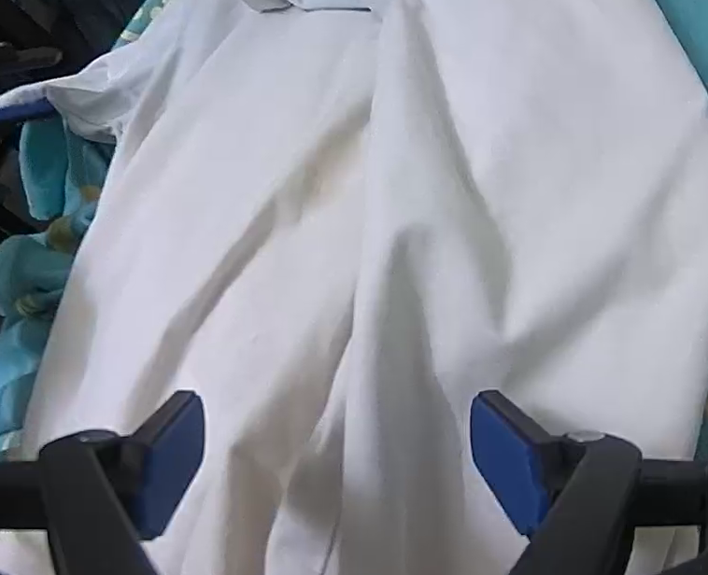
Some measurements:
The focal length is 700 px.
<question>Straight-line distance, the point at x=484, y=180 to the shirt seen at x=417, y=186?</question>
<answer>approx. 0.8 inches</answer>
<question>How much farther into the scene does the point at x=163, y=175 lie than the point at x=310, y=345?</question>
<answer>approx. 4.4 inches</answer>
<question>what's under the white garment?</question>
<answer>It's lying on a teal patterned blanket or similar soft fabric.</answer>
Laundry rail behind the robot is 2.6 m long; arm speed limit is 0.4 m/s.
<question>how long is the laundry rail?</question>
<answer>2.6 m</answer>
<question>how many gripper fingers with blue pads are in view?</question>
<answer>two</answer>
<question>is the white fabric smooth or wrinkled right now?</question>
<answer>wrinkled, with loose folds</answer>
<question>Hey, which is nearer the camera, the point at x=598, y=357 or the shirt seen at x=417, y=186?</question>
<answer>the point at x=598, y=357</answer>
